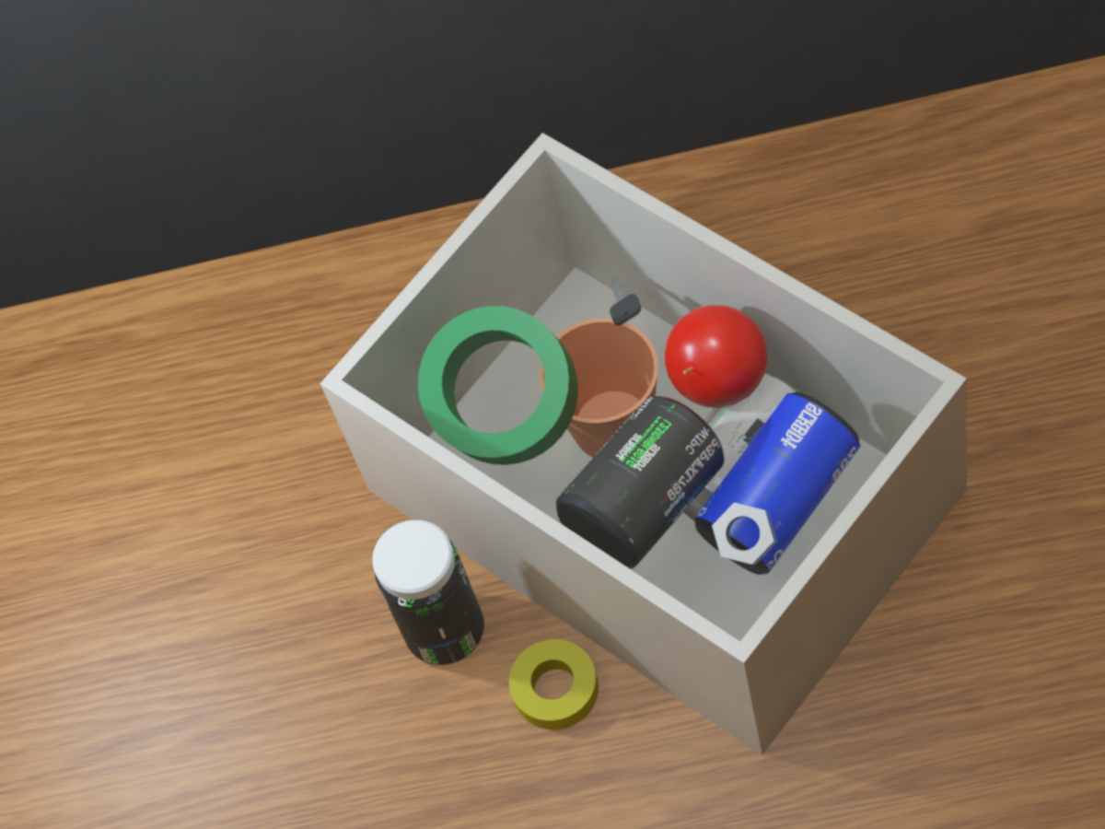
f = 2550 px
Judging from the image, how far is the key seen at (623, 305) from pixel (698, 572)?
about 21 centimeters

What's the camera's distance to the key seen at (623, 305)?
about 193 centimeters

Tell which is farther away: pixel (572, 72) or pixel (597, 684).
pixel (572, 72)

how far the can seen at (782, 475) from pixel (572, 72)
about 63 centimeters

